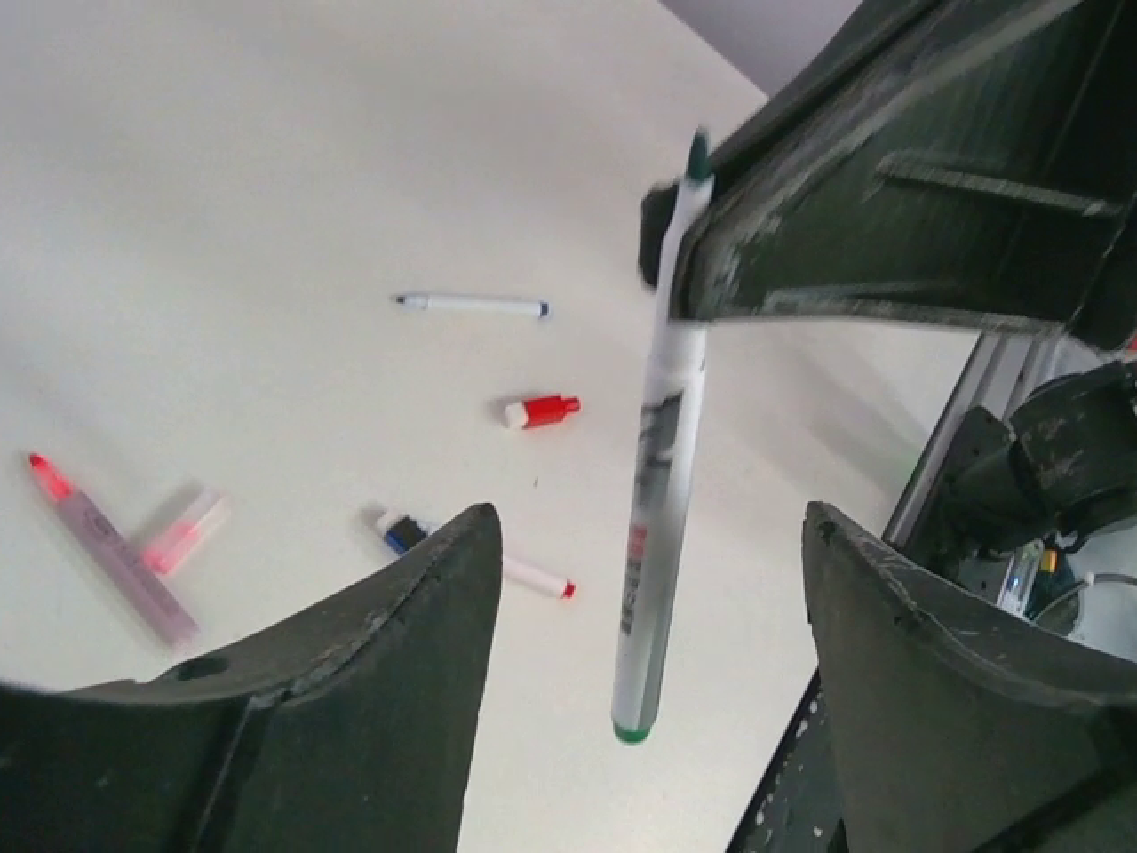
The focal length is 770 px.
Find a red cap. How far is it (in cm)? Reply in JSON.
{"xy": [532, 413], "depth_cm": 41.4}
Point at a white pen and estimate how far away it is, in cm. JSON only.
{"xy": [679, 345], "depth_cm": 11.7}
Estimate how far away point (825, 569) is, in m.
0.124
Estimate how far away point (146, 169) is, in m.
0.395
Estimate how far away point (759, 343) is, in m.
0.533
